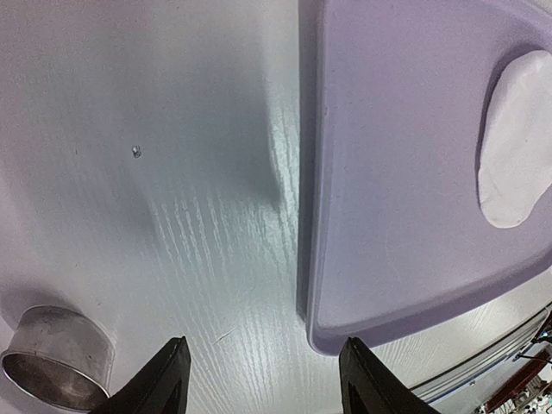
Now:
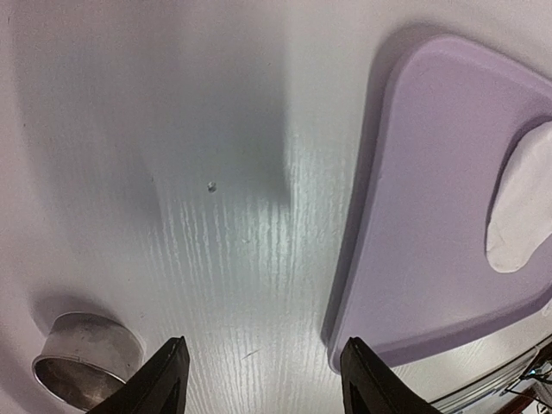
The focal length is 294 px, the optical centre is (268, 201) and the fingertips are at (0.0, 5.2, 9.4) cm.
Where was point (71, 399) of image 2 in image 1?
[41, 394]
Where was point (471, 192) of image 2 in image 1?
[452, 134]
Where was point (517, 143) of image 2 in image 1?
[500, 74]
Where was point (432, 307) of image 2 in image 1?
[425, 272]
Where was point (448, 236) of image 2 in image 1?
[431, 188]
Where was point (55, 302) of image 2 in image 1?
[22, 296]
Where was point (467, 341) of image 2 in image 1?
[471, 308]
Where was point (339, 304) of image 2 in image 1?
[308, 273]
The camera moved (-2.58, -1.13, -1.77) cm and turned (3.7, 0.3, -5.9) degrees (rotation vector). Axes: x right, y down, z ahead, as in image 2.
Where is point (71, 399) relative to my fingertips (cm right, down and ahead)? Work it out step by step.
In image 1: (41, 394)
Lens distortion: too large to triangulate
Depth ≈ 13.2 cm
Right of the camera ≈ -13.0 cm
Down from the camera ≈ 13.0 cm
From the fingertips = (right, down, depth) - fingertips = (-13.0, 13.0, 13.2) - (0.0, 5.2, 9.4) = (-13.0, 7.8, 3.8) cm
Between the fingers? no
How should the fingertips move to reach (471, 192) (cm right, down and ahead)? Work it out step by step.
In image 1: (452, 134)
Lens distortion: too large to triangulate
Depth ≈ 14.5 cm
Right of the camera ≈ 11.9 cm
Down from the camera ≈ -0.5 cm
From the fingertips = (right, down, depth) - fingertips = (11.9, -0.5, 14.5) - (0.0, 5.2, 9.4) = (11.9, -5.7, 5.1) cm
Between the fingers? no
